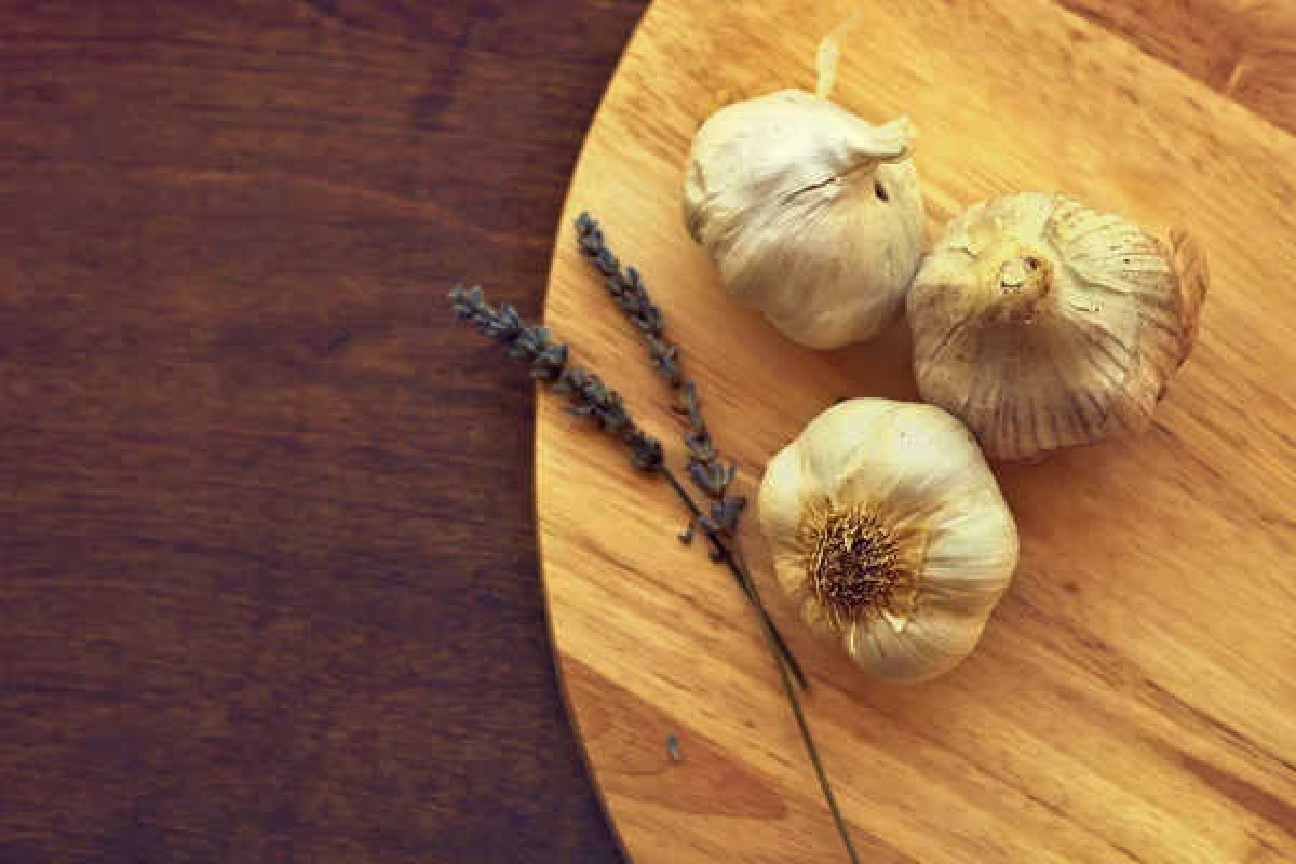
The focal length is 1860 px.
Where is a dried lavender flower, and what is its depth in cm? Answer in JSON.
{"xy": [558, 372], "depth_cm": 38.0}
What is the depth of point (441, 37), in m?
0.41
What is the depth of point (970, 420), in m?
0.36
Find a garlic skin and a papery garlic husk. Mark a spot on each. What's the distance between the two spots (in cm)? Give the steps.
Garlic skin: at (1053, 322), depth ≈ 34.0 cm
Papery garlic husk: at (808, 210), depth ≈ 35.2 cm
Gap across the image ≈ 4.9 cm
Depth gap = 35.2 − 34.0 = 1.2 cm
Distance = √(gap across the image² + depth gap²) = √(4.9² + 1.2²) = 5.0 cm
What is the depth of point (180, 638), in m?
0.42
